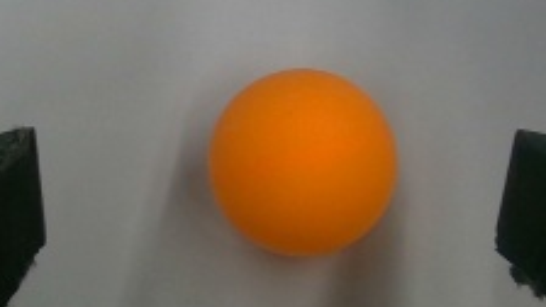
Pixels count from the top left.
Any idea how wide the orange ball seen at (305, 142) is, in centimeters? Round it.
~4 centimeters
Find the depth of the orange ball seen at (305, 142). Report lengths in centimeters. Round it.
~10 centimeters
